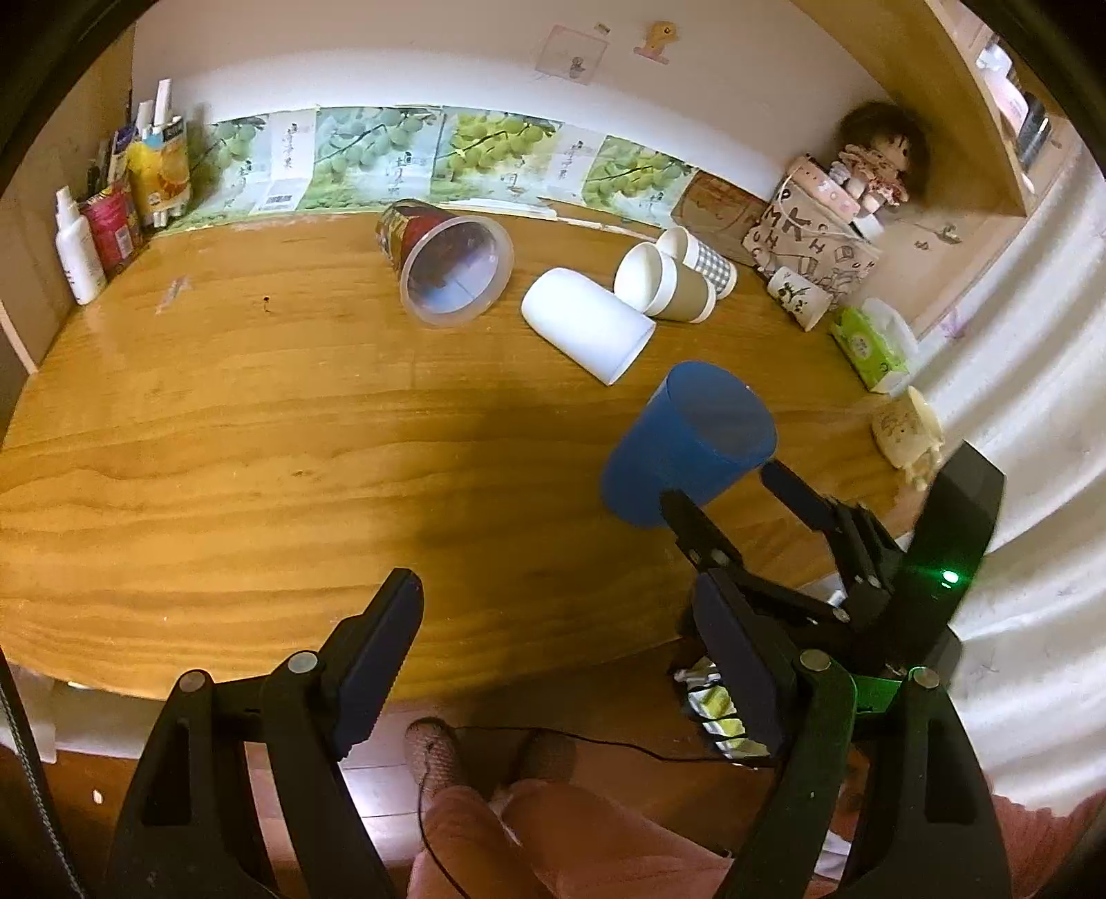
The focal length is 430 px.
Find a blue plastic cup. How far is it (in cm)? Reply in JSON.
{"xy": [704, 429], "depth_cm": 19.0}
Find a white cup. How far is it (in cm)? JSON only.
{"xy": [566, 307], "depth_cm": 29.0}
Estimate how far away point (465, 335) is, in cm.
30.8
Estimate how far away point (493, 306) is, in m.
0.334
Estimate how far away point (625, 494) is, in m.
0.249
